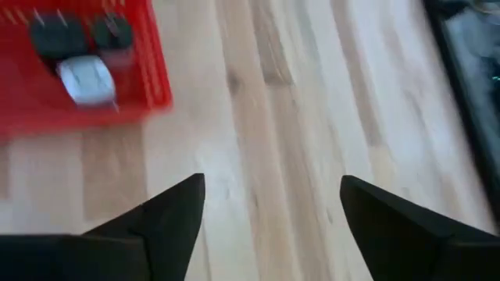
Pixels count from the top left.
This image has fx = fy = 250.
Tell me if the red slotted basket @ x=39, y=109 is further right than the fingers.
no
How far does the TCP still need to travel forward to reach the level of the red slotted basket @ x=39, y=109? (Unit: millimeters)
I'd say 95 mm.
